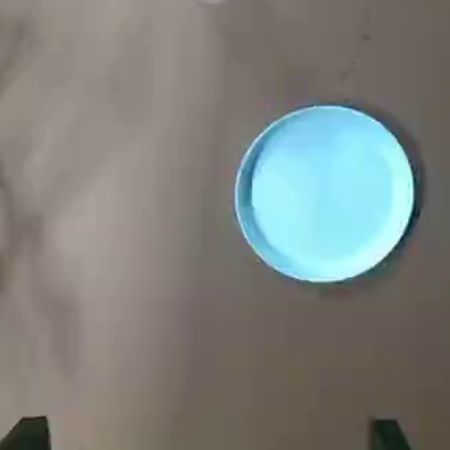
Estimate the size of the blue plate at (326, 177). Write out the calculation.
True size ~ 18.4 cm
Edges: (261, 257), (386, 131)
Size in pixels = sqrt((386 - 261)**2 + (257 - 131)**2) = 177 px
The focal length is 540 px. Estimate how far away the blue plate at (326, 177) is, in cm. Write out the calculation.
Depth = focal length * true size / size in pixels = 540 * 18.4 / 177 = 56.1 cm
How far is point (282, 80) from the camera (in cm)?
55.2
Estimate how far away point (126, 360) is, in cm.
62.4
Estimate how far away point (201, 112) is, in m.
0.561
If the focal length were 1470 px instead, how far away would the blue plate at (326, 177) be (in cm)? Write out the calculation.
Depth = focal length * true size / size in pixels = 1470 * 18.4 / 177 = 152.8 cm
